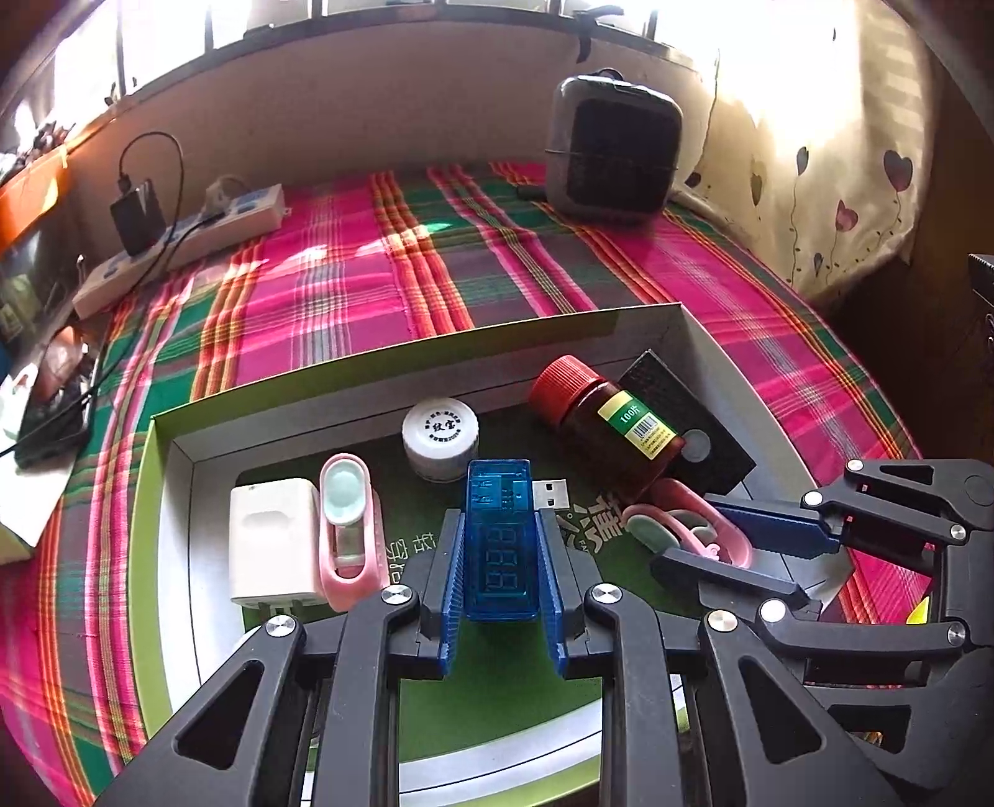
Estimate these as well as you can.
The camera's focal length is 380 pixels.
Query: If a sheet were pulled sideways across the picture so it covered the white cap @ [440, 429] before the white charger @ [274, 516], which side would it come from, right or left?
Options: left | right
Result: right
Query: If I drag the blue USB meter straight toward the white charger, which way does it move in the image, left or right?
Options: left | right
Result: left
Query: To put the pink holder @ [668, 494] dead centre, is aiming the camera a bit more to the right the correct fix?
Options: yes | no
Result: yes
